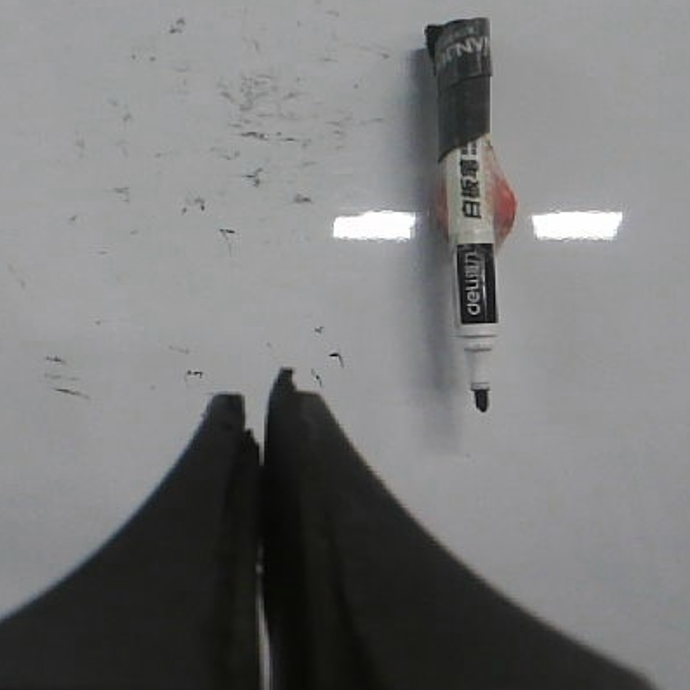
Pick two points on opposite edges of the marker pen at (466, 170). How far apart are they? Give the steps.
Actual size ≈ 13.9 cm
Endpoints: (457, 21), (481, 411)
Size in pixels = sqrt((481 - 457)^2 + (411 - 21)^2) = 391 px
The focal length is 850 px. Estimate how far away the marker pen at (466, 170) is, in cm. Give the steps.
Distance from the camera = focal length * actual size / size in pixels = 850 * 13.9 / 391 = 30.2 cm
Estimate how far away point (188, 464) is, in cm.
10.2
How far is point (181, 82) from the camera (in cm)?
32.9
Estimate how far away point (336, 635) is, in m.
0.07
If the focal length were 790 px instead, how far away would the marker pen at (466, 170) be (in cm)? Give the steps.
Distance from the camera = focal length * actual size / size in pixels = 790 * 13.9 / 391 = 28.1 cm
